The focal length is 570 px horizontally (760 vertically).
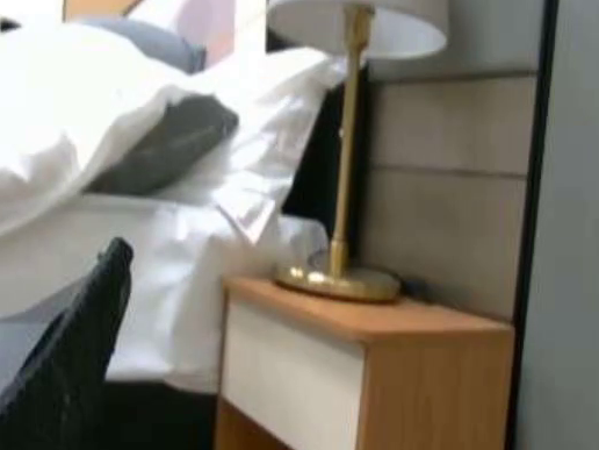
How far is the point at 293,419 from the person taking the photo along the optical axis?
80.4cm

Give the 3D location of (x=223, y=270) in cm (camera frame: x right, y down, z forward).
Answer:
(-12.9, 5.9, 97.8)

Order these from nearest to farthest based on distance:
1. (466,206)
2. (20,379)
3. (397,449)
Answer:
(20,379) < (397,449) < (466,206)

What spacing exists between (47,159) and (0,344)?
2.454 ft

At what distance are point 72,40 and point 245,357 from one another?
1.525 feet

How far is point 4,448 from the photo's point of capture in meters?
0.084

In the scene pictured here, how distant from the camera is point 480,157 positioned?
97.3 cm

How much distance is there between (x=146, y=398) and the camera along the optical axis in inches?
36.35

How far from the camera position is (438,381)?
775 mm

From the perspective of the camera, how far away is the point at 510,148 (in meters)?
0.930

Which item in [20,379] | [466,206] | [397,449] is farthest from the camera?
[466,206]

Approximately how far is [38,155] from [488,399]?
0.697m

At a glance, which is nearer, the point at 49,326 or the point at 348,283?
the point at 49,326

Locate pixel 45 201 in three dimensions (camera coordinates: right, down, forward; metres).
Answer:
(-0.340, -0.022, 0.782)

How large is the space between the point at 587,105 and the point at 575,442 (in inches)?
15.30

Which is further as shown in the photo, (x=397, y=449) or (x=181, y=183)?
(x=181, y=183)

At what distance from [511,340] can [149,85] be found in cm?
65.5

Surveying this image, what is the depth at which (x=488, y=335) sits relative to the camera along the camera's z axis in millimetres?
839

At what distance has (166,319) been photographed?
3.018 feet

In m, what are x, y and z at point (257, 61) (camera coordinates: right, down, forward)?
(-0.084, -0.248, 1.176)

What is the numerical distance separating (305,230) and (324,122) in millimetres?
199

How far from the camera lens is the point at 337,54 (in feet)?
3.614

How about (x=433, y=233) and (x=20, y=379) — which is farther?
(x=433, y=233)
